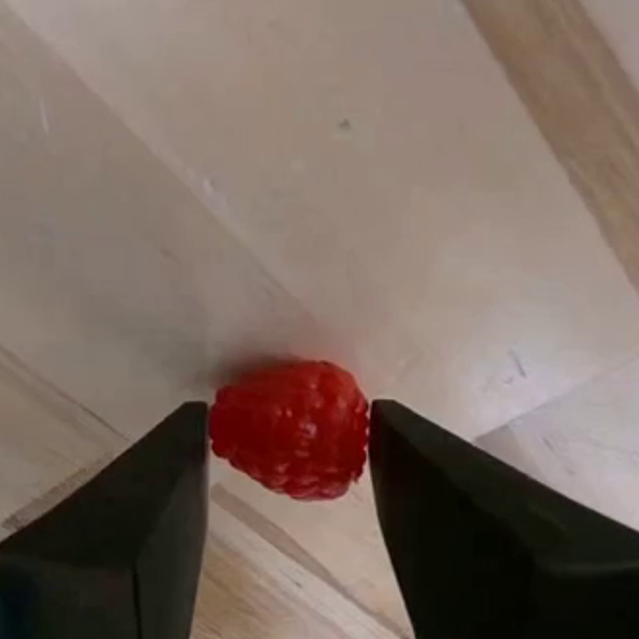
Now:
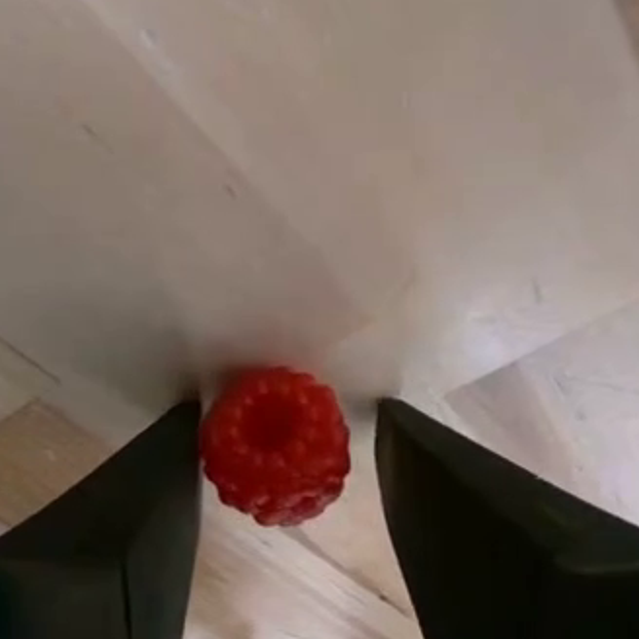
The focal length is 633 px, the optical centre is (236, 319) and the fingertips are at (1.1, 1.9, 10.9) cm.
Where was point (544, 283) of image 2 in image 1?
[525, 359]
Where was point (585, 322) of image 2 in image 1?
[564, 391]
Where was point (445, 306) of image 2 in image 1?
[446, 378]
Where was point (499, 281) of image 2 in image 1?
[488, 357]
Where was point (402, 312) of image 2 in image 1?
[411, 381]
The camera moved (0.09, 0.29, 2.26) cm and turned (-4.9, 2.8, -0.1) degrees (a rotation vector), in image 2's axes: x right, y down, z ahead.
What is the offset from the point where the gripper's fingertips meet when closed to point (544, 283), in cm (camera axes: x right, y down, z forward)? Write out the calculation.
Same point in image 1: (525, 359)
Lens distortion: small
Without the rotation = (525, 359) rotated by (4.9, -2.8, 0.1) degrees = (488, 305)
Parallax in x = 488 - 544 = -56 px
Pixels from centre = 488 - 236 = 252 px
Depth = (focal length * move right - pixels from centre * move ahead) / parallax = (633 * 0.09 - 252 * 2.26) / (-56) = (56.97 - 569.52) / (-56) = -512.55 / (-56) = 9.2 cm
Right of the camera = (x - centre x) * depth / focal length = (544 - 236) * 9.2 / 633 = 4.5 cm
Down from the camera = (y - centre y) * depth / focal length = (283 - 319) * 9.2 / 633 = -0.5 cm
Offset = (right, down, depth) - fingertips = (4.5, -0.5, 9.2) - (1.1, 1.9, 10.9) = (3.4, -2.4, -1.7) cm
Between the fingers? no
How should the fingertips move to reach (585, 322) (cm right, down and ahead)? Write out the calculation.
Same point in image 1: (564, 391)
Lens distortion: small
Without the rotation = (564, 391) rotated by (4.9, -2.8, 0.1) degrees = (524, 336)
Parallax in x = 524 - 585 = -61 px
Pixels from centre = 524 - 236 = 288 px
Depth = (focal length * move right - pixels from centre * move ahead) / parallax = (633 * 0.09 - 288 * 2.26) / (-61) = (56.97 - 650.88) / (-61) = -593.91 / (-61) = 9.7 cm
Right of the camera = (x - centre x) * depth / focal length = (585 - 236) * 9.7 / 633 = 5.3 cm
Down from the camera = (y - centre y) * depth / focal length = (322 - 319) * 9.7 / 633 = 0.0 cm
Offset = (right, down, depth) - fingertips = (5.3, 0.0, 9.7) - (1.1, 1.9, 10.9) = (4.2, -1.9, -1.2) cm
Between the fingers? no
